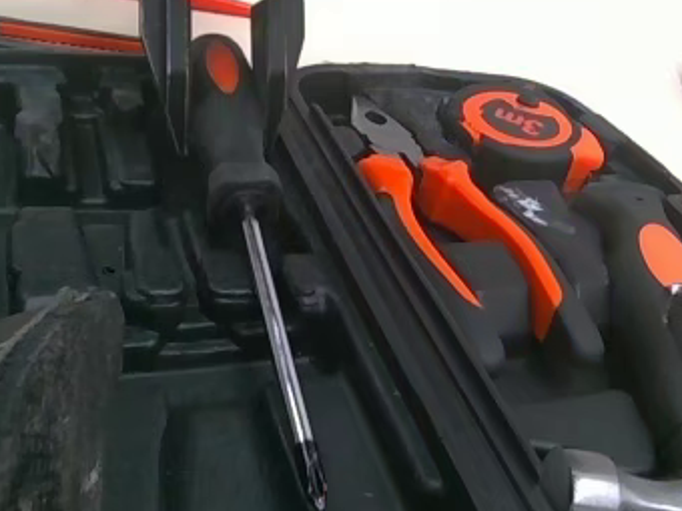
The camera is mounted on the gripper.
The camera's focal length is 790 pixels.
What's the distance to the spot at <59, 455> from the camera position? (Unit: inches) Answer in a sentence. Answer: The depth is 3.0 in.
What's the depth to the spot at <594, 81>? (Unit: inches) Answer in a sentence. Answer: That's 18.6 in.
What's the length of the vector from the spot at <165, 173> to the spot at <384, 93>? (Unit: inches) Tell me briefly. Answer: About 4.6 in apart.
